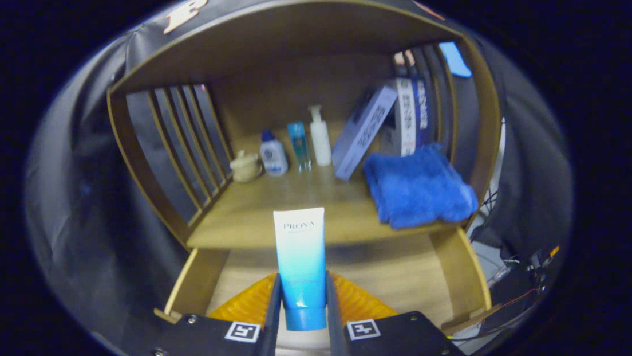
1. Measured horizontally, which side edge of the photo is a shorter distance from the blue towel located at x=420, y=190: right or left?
right
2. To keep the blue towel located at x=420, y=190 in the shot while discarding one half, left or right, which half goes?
left
